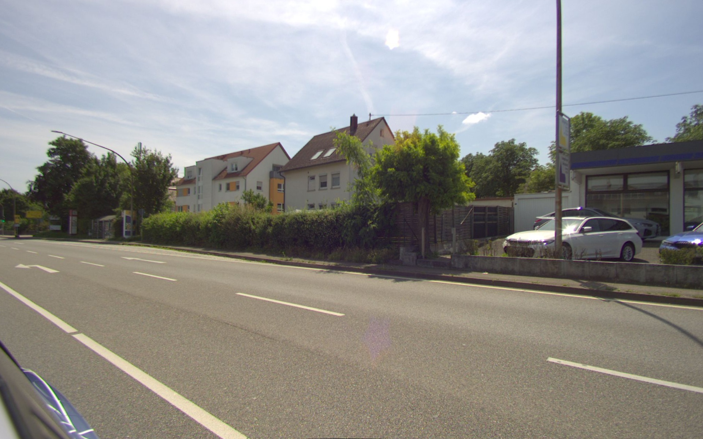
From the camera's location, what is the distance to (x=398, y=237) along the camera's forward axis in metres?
12.9

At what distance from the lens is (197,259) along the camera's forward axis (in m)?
16.6

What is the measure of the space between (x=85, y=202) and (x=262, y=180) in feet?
69.7

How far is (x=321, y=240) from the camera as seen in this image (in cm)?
1418

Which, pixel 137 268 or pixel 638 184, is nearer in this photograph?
pixel 137 268

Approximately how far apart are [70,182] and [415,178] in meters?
58.0

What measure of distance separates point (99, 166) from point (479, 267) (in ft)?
169

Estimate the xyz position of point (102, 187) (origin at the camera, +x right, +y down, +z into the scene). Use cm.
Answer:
(-3028, -368, 4548)

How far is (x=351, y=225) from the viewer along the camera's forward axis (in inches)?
508

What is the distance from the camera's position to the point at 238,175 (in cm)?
5083

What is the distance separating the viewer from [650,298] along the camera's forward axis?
655 cm

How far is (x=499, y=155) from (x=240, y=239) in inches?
1370

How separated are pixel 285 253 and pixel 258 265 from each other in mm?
2401

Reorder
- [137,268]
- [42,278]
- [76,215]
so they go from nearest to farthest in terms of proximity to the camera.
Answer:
[42,278]
[137,268]
[76,215]

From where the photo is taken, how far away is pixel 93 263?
51.4 feet

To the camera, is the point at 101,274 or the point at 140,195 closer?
the point at 101,274

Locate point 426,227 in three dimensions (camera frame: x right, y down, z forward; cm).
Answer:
(266, 30, 1218)

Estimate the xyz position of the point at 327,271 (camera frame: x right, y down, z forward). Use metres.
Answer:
(-0.56, 1.61, 11.36)

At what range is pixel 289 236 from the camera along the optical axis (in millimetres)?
15622

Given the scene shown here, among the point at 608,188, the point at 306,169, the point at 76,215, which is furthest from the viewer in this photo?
the point at 76,215

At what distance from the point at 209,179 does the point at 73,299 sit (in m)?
50.1

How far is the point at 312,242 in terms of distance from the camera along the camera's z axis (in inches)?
586
